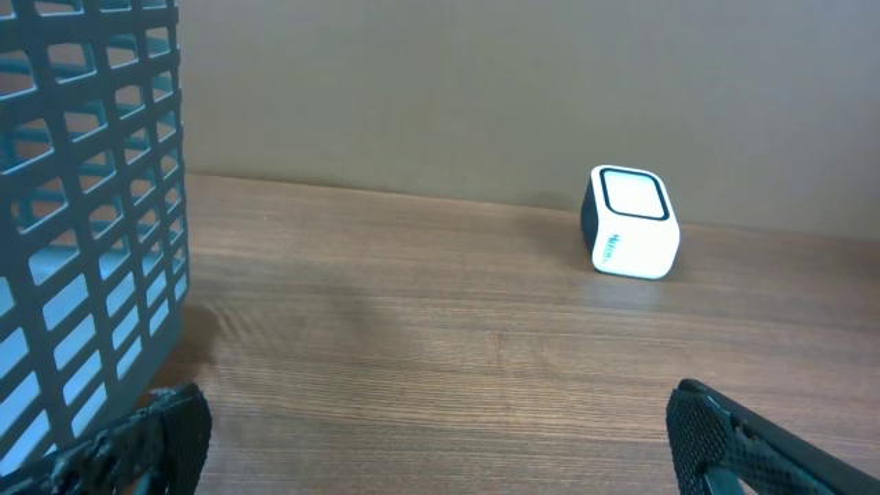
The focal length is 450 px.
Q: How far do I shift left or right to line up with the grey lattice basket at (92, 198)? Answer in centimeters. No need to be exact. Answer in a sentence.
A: The arm's lateral step to align the jaws with the grey lattice basket at (92, 198) is 15 centimeters to the left.
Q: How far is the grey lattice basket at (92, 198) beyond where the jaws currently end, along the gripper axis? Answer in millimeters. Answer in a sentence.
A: Measured along the approach axis, the fingertips are short of the grey lattice basket at (92, 198) by 112 millimeters.
